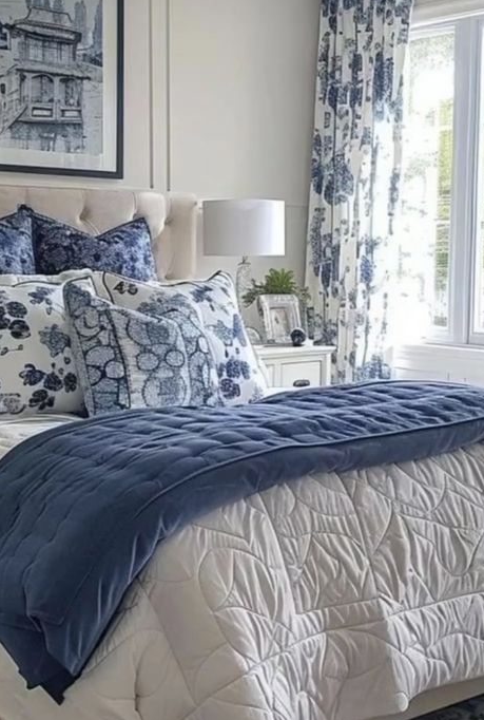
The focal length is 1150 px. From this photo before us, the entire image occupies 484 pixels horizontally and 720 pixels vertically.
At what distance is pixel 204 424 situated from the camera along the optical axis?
2519mm

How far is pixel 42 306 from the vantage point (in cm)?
335

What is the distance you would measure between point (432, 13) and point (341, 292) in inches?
51.3

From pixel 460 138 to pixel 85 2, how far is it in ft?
5.69

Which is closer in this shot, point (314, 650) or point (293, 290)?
point (314, 650)

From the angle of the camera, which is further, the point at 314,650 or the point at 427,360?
the point at 427,360

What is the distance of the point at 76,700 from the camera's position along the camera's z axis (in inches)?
83.2

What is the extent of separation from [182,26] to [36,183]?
103cm

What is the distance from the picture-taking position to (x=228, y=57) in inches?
205

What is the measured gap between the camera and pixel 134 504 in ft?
6.98

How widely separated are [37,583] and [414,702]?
0.94 meters

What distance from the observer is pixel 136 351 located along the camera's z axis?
126 inches

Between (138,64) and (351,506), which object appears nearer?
(351,506)

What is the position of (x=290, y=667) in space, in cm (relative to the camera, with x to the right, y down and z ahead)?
(9, 59, 218)

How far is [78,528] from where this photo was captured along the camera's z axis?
2137mm

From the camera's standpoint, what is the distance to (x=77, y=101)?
15.2ft

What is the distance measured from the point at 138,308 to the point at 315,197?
89.2 inches

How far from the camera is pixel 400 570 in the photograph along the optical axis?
245 cm

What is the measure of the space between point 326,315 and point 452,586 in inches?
120

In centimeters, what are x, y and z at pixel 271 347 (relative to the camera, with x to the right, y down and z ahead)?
(12, -5, 479)

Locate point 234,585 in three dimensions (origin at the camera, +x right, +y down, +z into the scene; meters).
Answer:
(-0.01, 0.42, 2.14)
